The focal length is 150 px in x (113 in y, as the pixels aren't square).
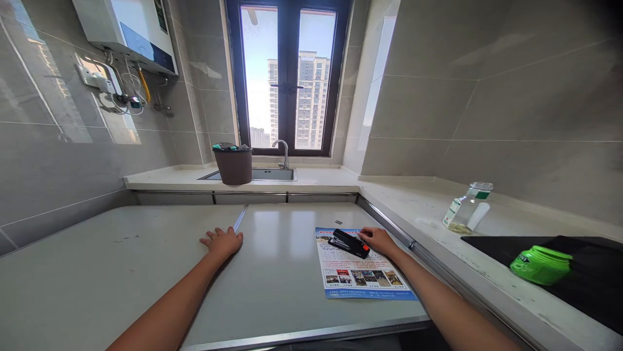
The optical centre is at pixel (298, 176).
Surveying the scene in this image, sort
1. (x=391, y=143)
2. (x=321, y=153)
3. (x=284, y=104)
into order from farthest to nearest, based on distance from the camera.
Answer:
(x=321, y=153) → (x=284, y=104) → (x=391, y=143)

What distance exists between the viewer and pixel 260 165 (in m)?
1.32

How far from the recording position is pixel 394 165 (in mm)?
996

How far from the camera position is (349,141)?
1.30m

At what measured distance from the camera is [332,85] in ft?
3.82

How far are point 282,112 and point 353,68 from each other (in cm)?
63.4

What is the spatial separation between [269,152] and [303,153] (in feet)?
1.06

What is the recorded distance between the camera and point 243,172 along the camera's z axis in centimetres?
85.0

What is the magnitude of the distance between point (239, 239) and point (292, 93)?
4.326 ft

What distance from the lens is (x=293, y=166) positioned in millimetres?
1356

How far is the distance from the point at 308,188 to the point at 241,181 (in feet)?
1.28

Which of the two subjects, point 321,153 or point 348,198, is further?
point 321,153

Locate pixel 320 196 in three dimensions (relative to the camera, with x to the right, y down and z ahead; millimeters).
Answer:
(139, 170, 963)

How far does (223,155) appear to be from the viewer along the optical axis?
0.79 m

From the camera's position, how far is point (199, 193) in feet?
2.94

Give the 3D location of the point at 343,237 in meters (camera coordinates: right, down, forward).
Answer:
(0.148, 0.267, 0.498)

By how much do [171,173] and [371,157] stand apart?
135.0 cm

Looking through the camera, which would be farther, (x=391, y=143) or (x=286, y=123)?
(x=286, y=123)

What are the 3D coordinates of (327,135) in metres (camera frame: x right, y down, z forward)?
(0.260, -0.486, 1.379)

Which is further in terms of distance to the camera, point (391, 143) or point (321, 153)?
point (321, 153)

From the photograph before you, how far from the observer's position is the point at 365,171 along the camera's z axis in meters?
0.98

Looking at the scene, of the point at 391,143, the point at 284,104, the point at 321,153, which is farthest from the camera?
the point at 321,153

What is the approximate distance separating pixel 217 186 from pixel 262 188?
26.1 centimetres
